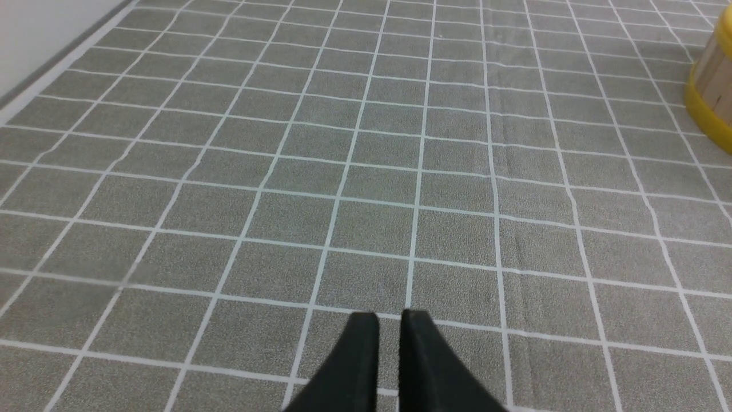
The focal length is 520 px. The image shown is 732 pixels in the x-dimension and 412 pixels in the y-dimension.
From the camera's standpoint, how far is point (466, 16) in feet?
1.726

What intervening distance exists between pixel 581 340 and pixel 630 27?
405mm

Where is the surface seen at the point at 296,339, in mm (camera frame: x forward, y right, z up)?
(247, -35, -61)

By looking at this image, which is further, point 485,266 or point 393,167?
point 393,167

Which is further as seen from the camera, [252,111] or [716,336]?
[252,111]

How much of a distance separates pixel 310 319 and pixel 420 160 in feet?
0.478

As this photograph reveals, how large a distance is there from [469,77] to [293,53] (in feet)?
0.506

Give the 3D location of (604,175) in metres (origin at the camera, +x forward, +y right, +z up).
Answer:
(0.349, 0.158, 0.025)

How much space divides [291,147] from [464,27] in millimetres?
252

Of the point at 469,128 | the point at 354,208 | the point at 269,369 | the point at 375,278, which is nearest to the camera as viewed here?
the point at 269,369

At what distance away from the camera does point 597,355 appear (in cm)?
24.9

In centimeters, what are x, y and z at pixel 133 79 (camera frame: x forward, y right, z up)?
(41.1, -18.6, 10.5)

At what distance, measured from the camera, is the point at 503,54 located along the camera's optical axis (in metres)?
0.472

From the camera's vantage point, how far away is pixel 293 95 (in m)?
0.403

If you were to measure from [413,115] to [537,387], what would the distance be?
22.2 cm

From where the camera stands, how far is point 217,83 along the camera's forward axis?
1.351 ft

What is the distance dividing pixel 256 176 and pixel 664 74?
37.1 centimetres

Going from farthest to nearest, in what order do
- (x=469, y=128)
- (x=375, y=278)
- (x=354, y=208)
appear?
(x=469, y=128) → (x=354, y=208) → (x=375, y=278)

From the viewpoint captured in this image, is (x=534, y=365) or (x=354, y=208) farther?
(x=354, y=208)

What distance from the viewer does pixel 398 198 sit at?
323 mm

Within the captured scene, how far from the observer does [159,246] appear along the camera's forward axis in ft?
0.934

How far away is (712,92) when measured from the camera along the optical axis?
1.271 feet

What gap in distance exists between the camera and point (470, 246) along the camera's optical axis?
0.972 feet
